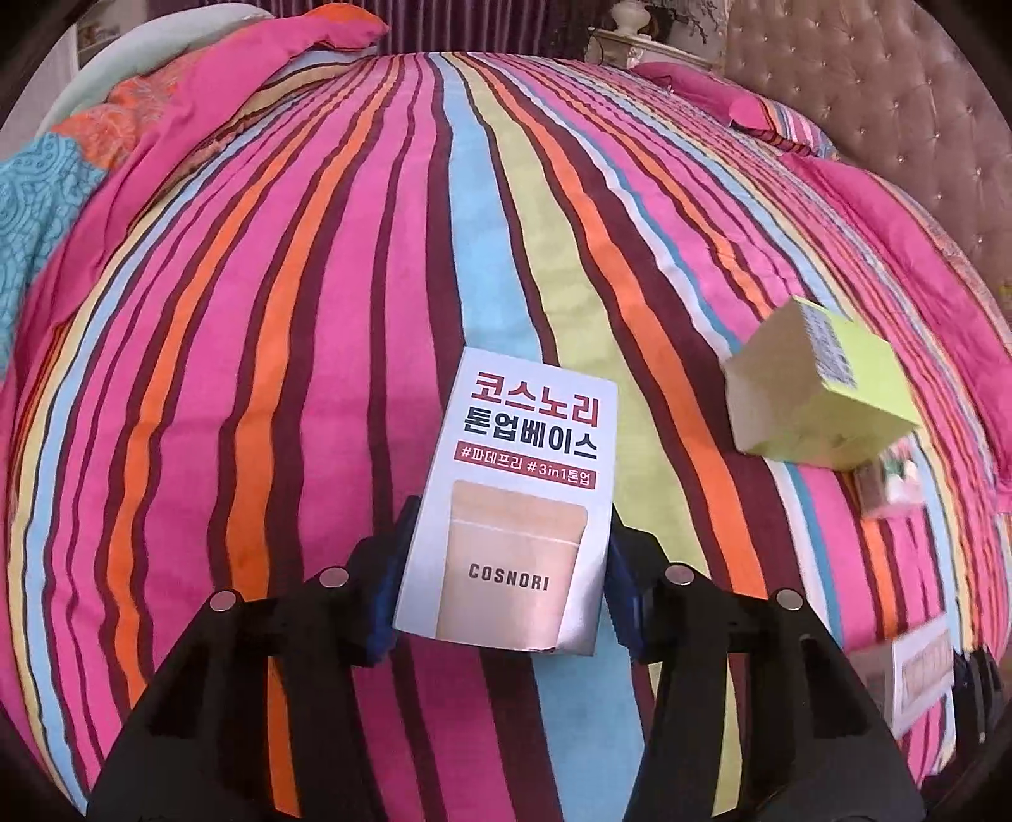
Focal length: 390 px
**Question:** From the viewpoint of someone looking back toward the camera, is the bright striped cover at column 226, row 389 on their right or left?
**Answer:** Right.

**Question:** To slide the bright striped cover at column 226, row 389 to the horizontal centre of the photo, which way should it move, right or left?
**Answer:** Right.

